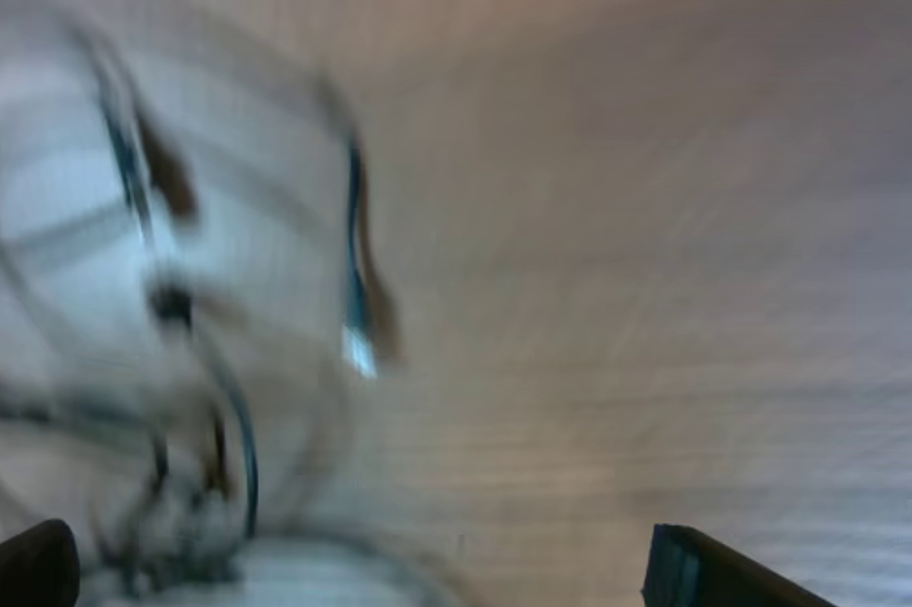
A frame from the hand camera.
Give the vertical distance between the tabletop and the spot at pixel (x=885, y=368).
About 0 mm.

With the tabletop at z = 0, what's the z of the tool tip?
About 118 mm.

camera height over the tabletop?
About 205 mm.

